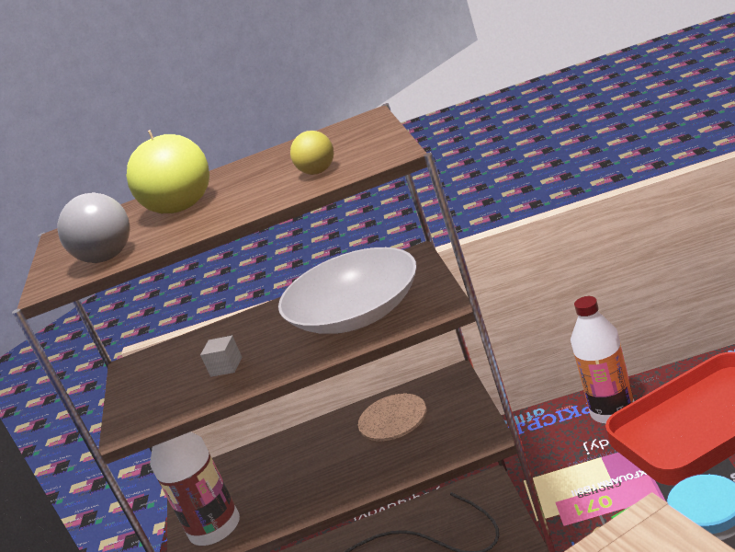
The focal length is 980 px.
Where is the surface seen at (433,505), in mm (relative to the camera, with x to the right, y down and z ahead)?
(87, 304, 1295)

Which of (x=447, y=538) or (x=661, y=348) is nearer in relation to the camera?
(x=447, y=538)

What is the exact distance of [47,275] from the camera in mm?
959

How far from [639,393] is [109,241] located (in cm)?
80.8

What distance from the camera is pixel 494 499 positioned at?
1.27 meters

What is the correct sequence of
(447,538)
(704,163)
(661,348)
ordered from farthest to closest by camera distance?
(661,348) > (704,163) > (447,538)

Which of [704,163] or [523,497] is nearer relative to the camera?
[523,497]

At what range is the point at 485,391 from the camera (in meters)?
1.17

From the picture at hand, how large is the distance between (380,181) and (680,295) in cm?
81.9

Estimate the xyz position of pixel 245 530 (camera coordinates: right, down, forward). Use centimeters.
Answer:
(-13.6, 28.3, 108.9)

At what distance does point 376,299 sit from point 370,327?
50 mm

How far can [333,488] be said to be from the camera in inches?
43.48

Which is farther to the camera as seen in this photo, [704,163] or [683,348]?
[683,348]

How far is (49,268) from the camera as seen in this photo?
0.98m

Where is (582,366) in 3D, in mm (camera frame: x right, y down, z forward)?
(290, 122, 1316)

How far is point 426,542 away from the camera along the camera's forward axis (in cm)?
123.8

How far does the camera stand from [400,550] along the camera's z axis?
1.24m

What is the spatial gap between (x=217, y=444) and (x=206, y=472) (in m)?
0.58

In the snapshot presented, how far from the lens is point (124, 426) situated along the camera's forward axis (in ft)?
3.33

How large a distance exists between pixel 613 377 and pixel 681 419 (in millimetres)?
104

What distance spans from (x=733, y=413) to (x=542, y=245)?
0.39 metres

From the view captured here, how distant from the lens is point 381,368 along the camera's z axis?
5.212 feet

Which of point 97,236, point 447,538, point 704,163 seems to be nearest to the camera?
point 97,236
